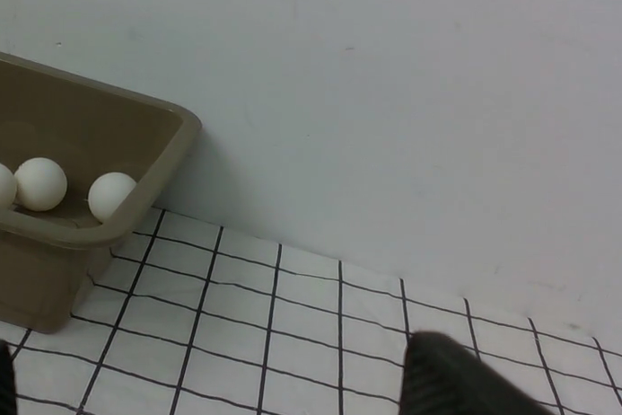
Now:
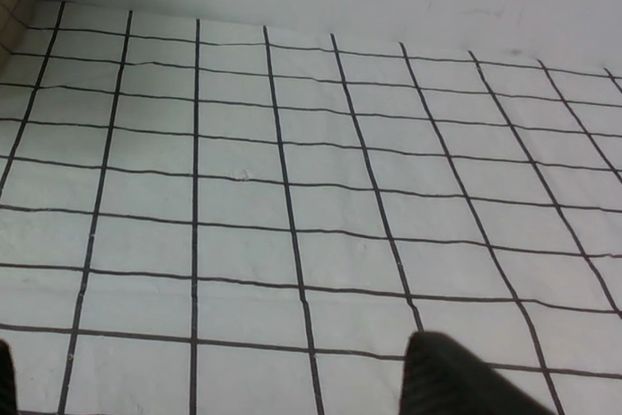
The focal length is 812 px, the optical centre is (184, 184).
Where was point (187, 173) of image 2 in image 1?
[251, 406]
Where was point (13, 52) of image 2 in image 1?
[115, 255]
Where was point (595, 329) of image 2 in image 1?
out of view
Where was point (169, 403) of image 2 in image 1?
out of view
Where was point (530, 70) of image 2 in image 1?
[586, 348]
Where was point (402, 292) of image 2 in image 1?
out of view
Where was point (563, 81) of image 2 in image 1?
[617, 365]
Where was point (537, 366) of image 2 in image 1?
out of view
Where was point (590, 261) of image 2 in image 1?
out of view
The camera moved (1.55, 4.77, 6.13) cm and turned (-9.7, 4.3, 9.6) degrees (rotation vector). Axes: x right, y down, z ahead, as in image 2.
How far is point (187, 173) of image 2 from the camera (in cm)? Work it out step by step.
Same point in image 1: (251, 406)
Lens distortion: small
Corrected for the turn = (251, 406) rotated by (9.7, -4.3, -9.6) degrees = (213, 255)
Disparity in y = 255 − 173 = 82 px
Pixels from centre = 255 − 184 = 71 px
Depth = (focal length × move down − pixels from centre × move ahead) / disparity = (812 × 4.77 − 71 × 6.13) / 82 = (3873.24 − 435.23) / 82 = 3438.01 / 82 = 41.9 cm
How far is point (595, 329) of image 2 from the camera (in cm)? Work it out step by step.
Same point in image 1: out of view, so can't triangulate
Estimated depth ≈ 35.7 cm
